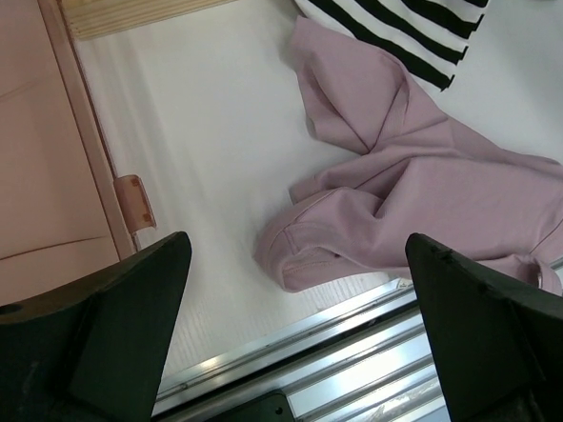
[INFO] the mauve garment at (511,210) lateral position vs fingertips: 19.9 centimetres to the right
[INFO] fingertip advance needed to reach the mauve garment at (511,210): 14.1 centimetres
